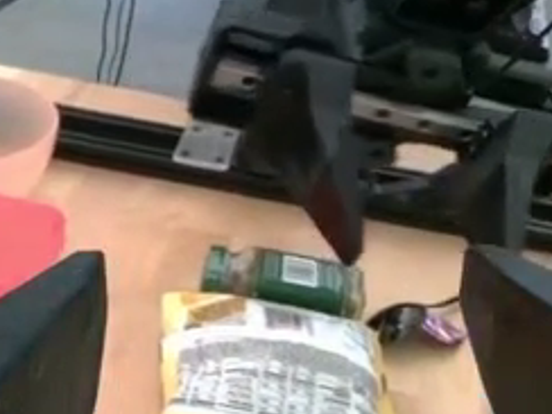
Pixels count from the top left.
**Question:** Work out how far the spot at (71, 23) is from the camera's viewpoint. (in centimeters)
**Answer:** 322.6 centimeters.

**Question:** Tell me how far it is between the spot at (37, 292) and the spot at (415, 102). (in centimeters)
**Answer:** 25.6 centimeters.

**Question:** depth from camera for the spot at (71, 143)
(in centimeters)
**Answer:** 64.8 centimeters.

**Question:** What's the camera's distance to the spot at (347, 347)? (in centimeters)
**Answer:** 44.0 centimeters.

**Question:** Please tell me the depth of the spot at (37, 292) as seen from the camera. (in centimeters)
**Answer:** 8.8 centimeters.

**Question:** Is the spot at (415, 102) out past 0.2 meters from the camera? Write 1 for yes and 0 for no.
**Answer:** 1

